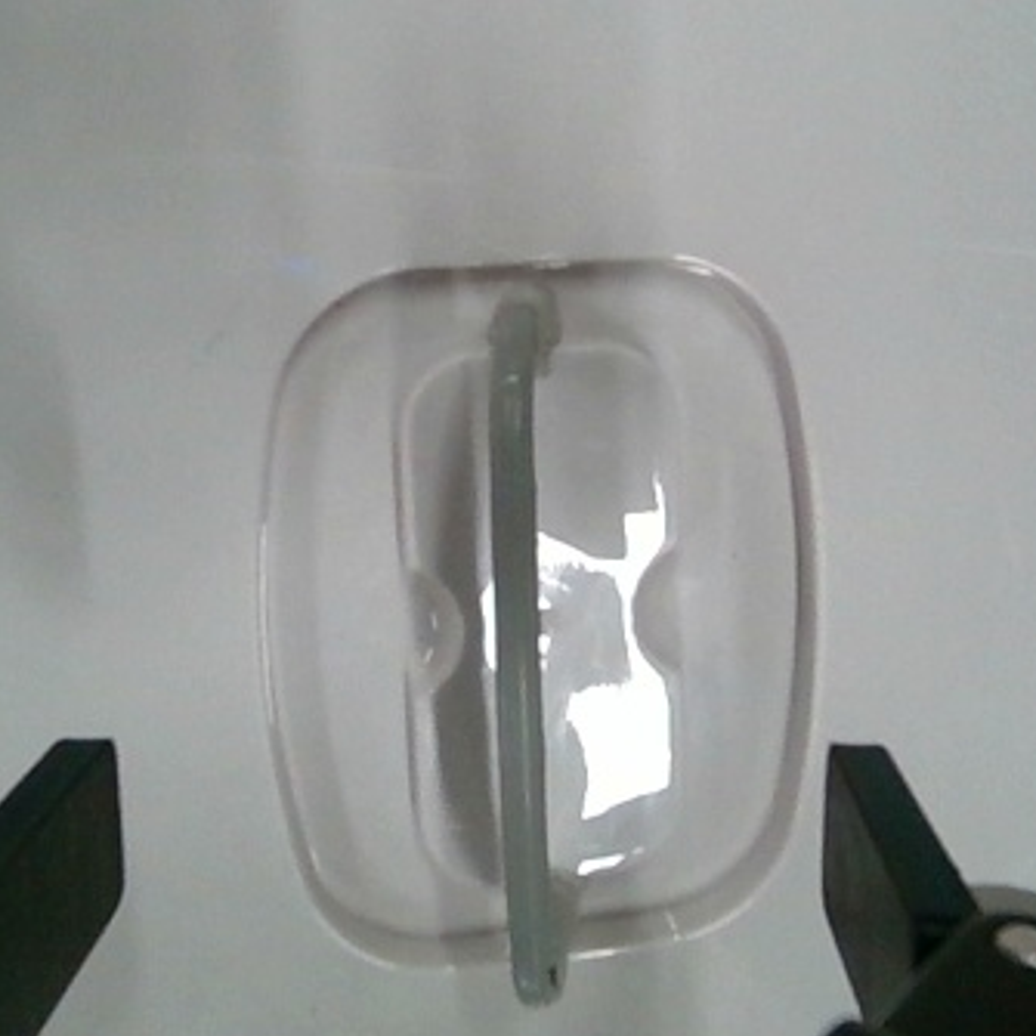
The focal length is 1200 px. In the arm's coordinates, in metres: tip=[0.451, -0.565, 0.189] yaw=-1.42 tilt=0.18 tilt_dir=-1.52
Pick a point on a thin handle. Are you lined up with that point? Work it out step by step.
Thin handle: pixel (527, 313)
Where the gripper would land: (443, 686)
Gap right in the image ≈ 0.015 m
Gap up in the image ≈ 0.065 m
Image right, in the arm's axes = (cos(yaw), sin(yaw)) = (cos(-1.42), sin(-1.42)) = (0.150, -0.989)
Image up, in the arm's axes = (-sin(yaw), cos(yaw)) = (0.989, 0.150)
Move = gap right × image right + gap up × image up = 0.015 × (0.150, -0.989) + 0.065 × (0.989, 0.150) = (0.067, -0.005) m
Goal = tip + move = (0.451, -0.565) + (0.067, -0.005) = (0.518, -0.570) m
Distance to move = √(0.067² + (-0.005)²) = 0.067 m
Lined up (within 0.02 m)? 0.067 ≥ 0.02, so no
